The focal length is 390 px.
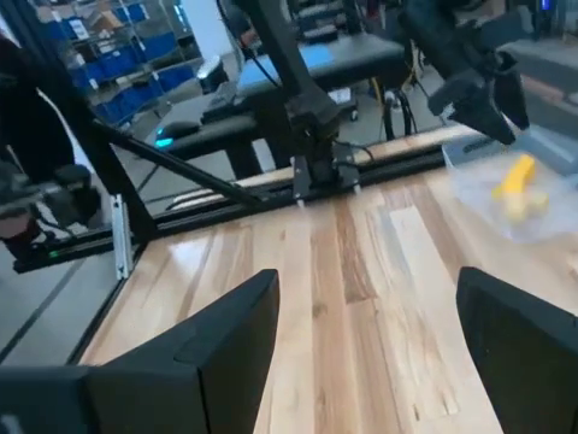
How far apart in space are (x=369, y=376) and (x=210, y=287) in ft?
0.980

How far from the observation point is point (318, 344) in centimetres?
44.0

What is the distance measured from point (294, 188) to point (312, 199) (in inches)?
1.73

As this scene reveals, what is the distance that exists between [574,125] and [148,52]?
4464 millimetres

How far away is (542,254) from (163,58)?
5.107 meters

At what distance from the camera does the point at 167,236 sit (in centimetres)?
78.8

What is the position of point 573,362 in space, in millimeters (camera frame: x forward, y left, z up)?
(57, -46, -23)

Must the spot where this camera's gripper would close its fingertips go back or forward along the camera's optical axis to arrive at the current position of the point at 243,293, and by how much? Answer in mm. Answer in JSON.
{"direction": "back", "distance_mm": 21}

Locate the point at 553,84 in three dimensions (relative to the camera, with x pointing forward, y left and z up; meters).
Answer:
(3.349, -2.459, 1.232)

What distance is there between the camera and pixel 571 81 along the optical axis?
3.287 meters

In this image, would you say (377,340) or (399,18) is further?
(399,18)

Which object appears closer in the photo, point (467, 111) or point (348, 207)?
point (467, 111)

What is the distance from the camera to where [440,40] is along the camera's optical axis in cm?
44.9

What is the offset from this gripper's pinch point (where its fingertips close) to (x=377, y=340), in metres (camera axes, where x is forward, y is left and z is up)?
(0.310, -0.075, -0.116)

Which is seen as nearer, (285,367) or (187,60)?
(285,367)

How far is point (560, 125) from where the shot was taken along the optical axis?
2649mm

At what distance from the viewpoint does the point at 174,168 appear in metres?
0.709

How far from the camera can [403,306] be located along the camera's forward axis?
44.6 cm

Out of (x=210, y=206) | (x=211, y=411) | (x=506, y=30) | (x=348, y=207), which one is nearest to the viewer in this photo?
(x=211, y=411)

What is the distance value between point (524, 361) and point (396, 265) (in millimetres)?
455

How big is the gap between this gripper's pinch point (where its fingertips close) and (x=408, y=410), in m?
0.292

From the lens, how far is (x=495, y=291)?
83 mm

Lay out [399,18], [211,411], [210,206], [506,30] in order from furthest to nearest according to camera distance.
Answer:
1. [210,206]
2. [399,18]
3. [506,30]
4. [211,411]

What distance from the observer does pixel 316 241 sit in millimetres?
620

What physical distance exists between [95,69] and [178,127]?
13.654ft

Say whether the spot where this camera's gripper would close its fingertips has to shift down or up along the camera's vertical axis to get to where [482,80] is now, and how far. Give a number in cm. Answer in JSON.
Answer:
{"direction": "up", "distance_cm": 17.5}

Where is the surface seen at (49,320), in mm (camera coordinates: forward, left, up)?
(651, 372, -162)
